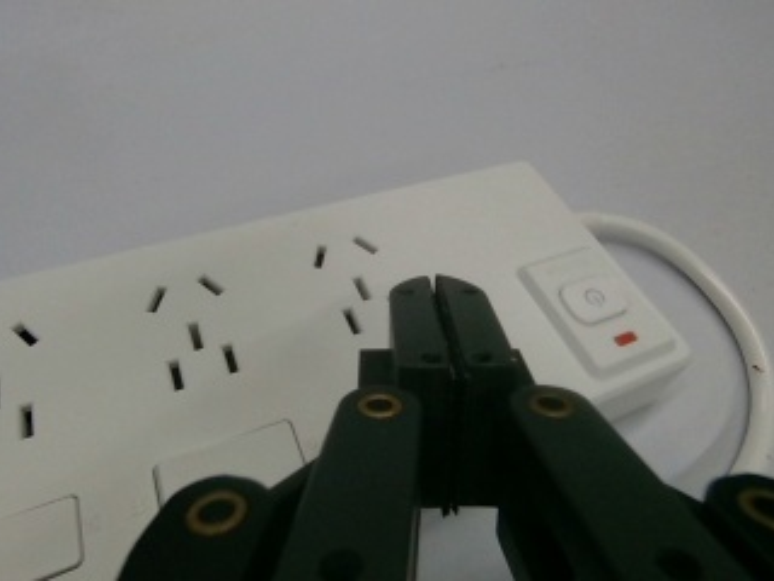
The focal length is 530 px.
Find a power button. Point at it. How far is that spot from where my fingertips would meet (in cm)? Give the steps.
Where the fingertips would meet: at (425, 320), depth: about 11.2 cm
Power button: at (593, 296), depth: about 14.3 cm
Ahead = object depth - fingertip depth = 14.3 - 11.2 = 3.1 cm
Right of the fingertips: about 4.9 cm
Down from the fingertips: about -0.5 cm
Straight-line distance = sqrt(ahead^2 + right^2 + down^2) = sqrt(3.1^2 + 4.9^2 + (-0.5)^2) = 5.8 cm
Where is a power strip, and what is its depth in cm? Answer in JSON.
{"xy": [112, 378], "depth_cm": 11.9}
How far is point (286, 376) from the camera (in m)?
0.123
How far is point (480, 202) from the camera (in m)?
0.166
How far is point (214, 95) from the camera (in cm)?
22.9
